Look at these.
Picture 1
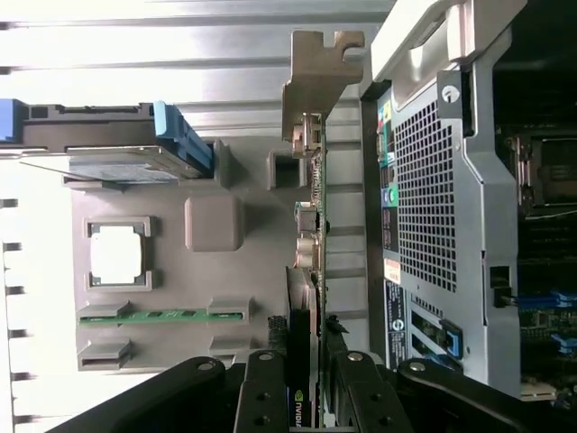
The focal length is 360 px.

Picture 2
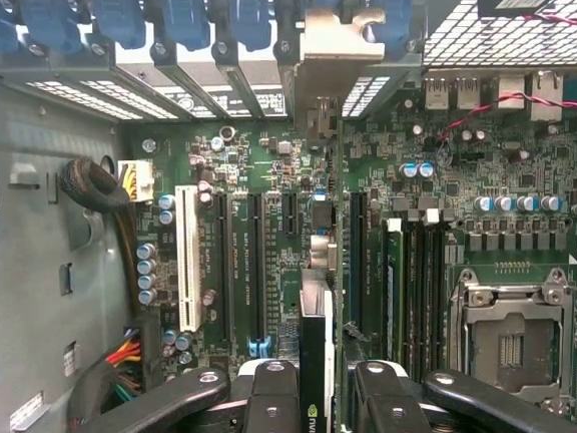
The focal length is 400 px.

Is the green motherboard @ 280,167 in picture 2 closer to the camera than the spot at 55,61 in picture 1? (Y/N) Y.
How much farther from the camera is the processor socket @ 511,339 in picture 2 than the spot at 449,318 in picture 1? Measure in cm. 4.0cm.
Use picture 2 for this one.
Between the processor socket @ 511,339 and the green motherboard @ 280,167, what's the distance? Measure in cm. ~17.8cm.
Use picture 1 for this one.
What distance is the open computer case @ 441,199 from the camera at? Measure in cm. ~20.7cm.
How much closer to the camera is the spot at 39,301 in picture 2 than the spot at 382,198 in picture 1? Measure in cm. 14.4cm.
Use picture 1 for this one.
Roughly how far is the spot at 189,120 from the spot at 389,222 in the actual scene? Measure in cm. ~20.1cm.
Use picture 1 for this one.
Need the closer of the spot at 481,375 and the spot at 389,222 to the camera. The spot at 481,375.
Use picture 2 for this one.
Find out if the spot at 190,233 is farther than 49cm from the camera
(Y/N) N.
